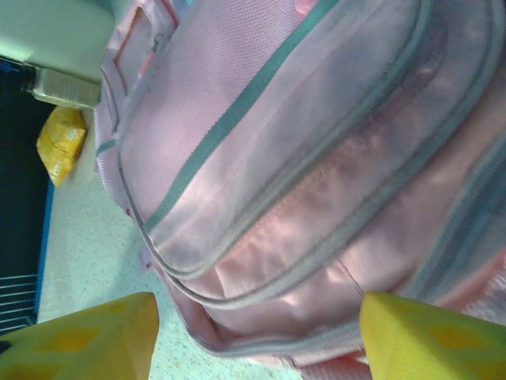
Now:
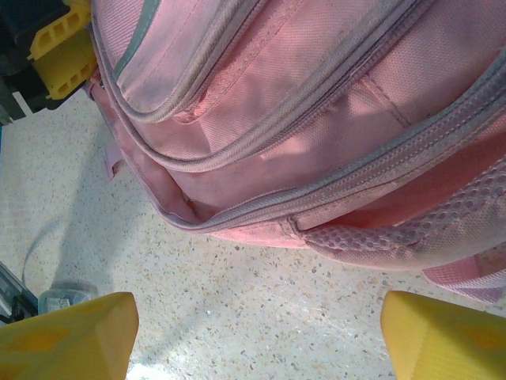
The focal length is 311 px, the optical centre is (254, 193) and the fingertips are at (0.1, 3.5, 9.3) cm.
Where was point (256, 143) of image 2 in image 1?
[259, 298]
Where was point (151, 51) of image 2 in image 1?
[177, 221]
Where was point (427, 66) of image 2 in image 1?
[374, 260]
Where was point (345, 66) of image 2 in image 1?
[317, 260]
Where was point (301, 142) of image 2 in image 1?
[293, 296]
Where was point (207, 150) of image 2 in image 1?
[222, 292]
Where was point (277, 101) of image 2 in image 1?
[272, 274]
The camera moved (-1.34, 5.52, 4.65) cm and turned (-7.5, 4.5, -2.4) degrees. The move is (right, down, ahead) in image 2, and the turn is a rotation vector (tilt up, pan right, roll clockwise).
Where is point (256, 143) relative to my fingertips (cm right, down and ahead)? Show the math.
Match in image 1: (259, 298)
Lens distortion: small
With the camera's turn undone = (259, 298) rotated by (7.5, -4.5, 2.4) degrees = (231, 254)
Parallax in y = 254 - 143 = 111 px
Pixels from centre = 254 - 193 = 61 px
Depth = (focal length * move down - pixels from centre * move ahead) / parallax = (311 * 5.52 - 61 * 4.65) / 111 = (1716.72 - 283.65) / 111 = 1433.07 / 111 = 12.9 cm
Right of the camera = (x - centre x) * depth / focal length = (256 - 254) * 12.9 / 311 = 0.1 cm
Down from the camera = (y - centre y) * depth / focal length = (143 - 193) * 12.9 / 311 = -2.1 cm
From the fingertips = (right, down, depth) - fingertips = (0.1, -2.1, 12.9) - (0.1, 3.5, 9.3) = (0.0, -5.6, 3.6) cm
Is that point where the fingertips would close? no
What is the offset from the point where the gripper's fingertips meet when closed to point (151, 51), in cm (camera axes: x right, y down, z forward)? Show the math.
Match in image 1: (177, 221)
Lens distortion: small
With the camera's turn undone = (177, 221) rotated by (7.5, -4.5, 2.4) degrees = (150, 177)
Parallax in y = 177 - 51 = 126 px
Pixels from centre = 177 - 193 = -16 px
Depth = (focal length * move down - pixels from centre * move ahead) / parallax = (311 * 5.52 - (-16) * 4.65) / 126 = (1716.72 - (-74.4)) / 126 = 1791.12 / 126 = 14.2 cm
Right of the camera = (x - centre x) * depth / focal length = (151 - 254) * 14.2 / 311 = -4.7 cm
Down from the camera = (y - centre y) * depth / focal length = (51 - 193) * 14.2 / 311 = -6.5 cm
From the fingertips = (right, down, depth) - fingertips = (-4.7, -6.5, 14.2) - (0.1, 3.5, 9.3) = (-4.8, -10.0, 4.9) cm
Is that point where the fingertips would close? no
